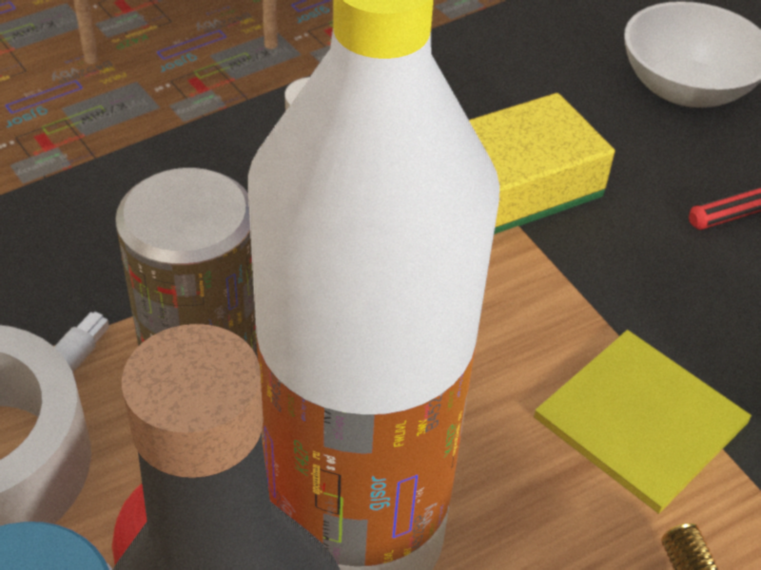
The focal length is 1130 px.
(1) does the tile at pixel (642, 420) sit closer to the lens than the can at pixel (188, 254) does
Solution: Nope.
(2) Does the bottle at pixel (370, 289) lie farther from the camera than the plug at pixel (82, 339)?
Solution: Nope.
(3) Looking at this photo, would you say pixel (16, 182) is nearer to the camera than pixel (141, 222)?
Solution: Nope.
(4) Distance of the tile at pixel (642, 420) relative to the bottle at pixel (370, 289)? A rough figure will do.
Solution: 288 millimeters.
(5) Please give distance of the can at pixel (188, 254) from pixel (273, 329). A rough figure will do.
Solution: 124 millimeters.
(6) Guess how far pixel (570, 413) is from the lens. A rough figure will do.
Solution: 609 millimeters.
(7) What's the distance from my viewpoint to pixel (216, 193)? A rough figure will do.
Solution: 548 millimeters.
